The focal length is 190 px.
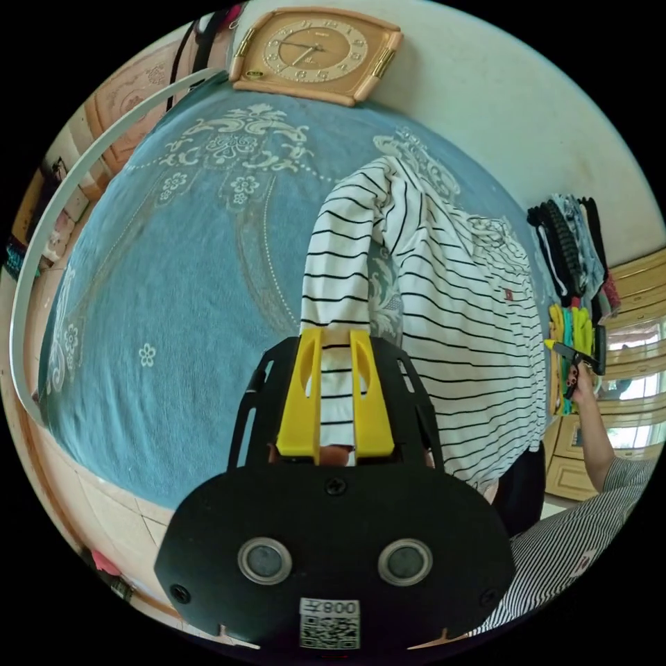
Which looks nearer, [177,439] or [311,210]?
[177,439]

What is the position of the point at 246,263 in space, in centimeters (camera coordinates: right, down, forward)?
(-12.0, -10.0, 23.5)

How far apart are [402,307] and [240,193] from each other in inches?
12.79

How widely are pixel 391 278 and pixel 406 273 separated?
25 mm

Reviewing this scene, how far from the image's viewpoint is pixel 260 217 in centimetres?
24.8

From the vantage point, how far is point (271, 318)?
0.236 m

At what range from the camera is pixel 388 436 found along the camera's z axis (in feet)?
0.215

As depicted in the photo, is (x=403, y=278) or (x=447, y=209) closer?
(x=403, y=278)

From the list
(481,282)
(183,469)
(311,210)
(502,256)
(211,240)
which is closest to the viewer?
(183,469)

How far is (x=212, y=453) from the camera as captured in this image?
0.189m

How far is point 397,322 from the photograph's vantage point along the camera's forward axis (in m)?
0.292

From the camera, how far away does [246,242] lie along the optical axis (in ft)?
0.780

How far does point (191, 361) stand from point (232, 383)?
0.198ft

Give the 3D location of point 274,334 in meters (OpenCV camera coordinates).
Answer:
(-0.077, -0.004, 0.233)

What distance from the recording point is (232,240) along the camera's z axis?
232 millimetres

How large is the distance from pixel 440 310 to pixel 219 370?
347 millimetres

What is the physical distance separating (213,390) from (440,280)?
397 millimetres

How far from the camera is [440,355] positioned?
0.294 meters

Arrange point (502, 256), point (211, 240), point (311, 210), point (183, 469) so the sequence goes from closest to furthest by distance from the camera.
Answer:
point (183, 469) → point (211, 240) → point (311, 210) → point (502, 256)

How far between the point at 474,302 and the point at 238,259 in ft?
1.452

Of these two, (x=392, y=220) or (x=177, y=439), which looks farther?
(x=392, y=220)

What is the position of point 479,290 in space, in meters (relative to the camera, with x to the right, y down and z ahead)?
(0.322, -0.108, 0.362)

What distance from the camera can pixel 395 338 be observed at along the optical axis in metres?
0.285
